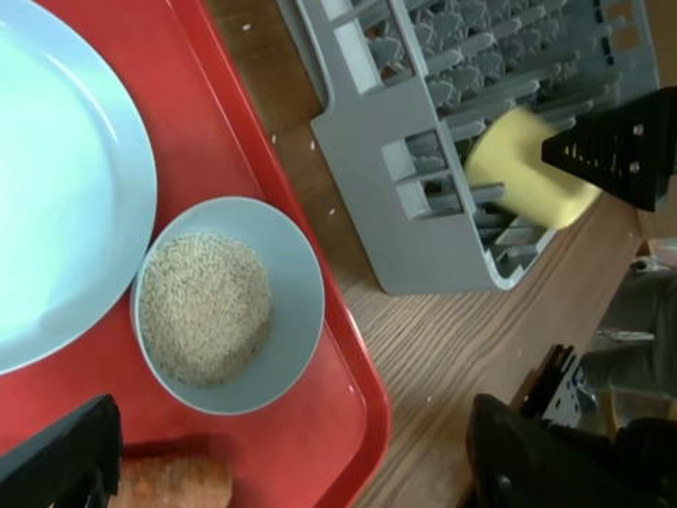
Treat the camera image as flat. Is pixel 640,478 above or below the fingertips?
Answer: Below
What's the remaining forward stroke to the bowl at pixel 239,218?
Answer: 19.1 centimeters
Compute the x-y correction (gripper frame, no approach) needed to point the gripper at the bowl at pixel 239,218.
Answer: Left 3.6 centimeters / down 3.1 centimeters
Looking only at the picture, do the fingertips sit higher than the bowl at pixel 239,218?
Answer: No
